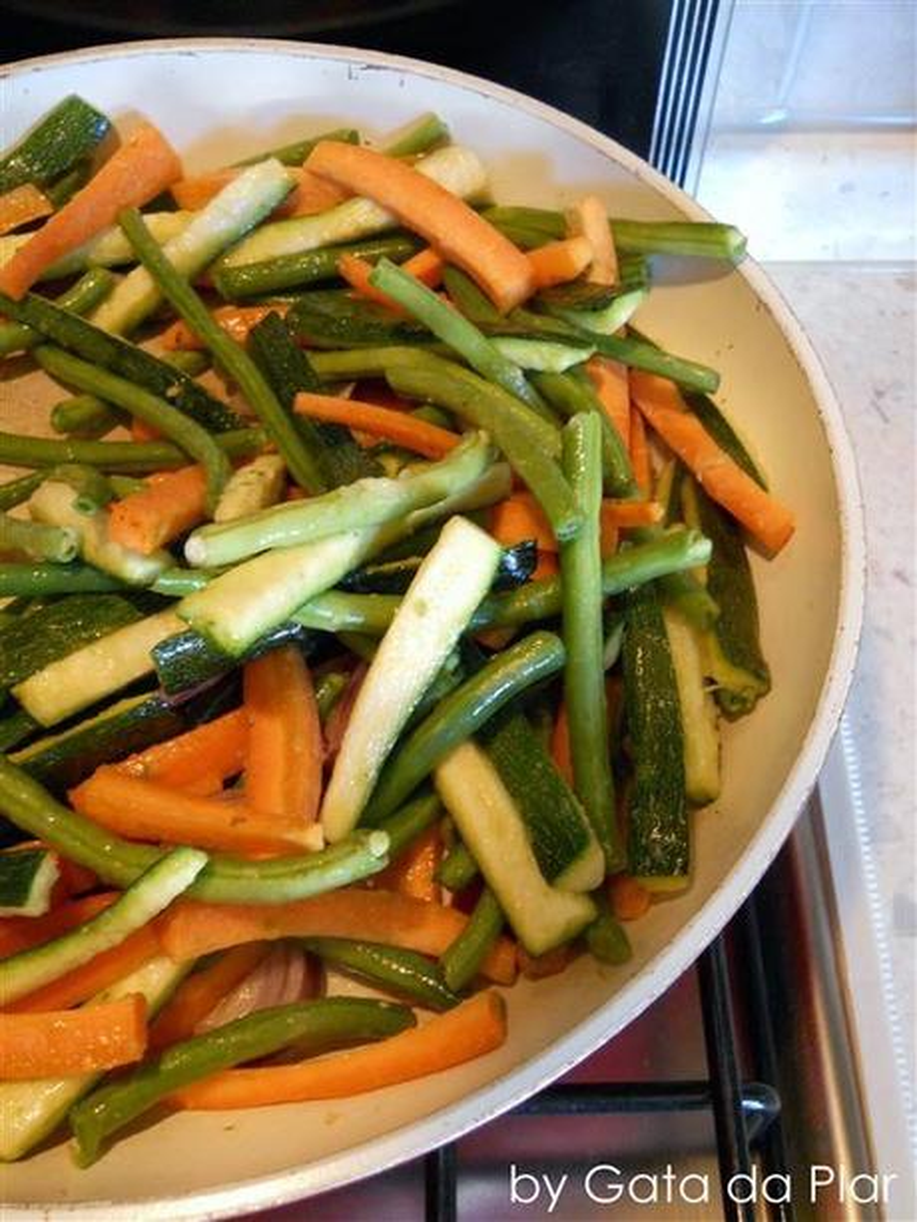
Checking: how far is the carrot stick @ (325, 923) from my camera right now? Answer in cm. about 42.1 cm
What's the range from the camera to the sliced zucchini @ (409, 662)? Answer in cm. about 42.4 cm
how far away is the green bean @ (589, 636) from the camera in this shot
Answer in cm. about 43.5 cm
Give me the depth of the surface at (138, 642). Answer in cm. about 43.7 cm
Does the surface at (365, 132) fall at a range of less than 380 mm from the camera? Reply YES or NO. NO
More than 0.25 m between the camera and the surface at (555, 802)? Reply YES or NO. YES
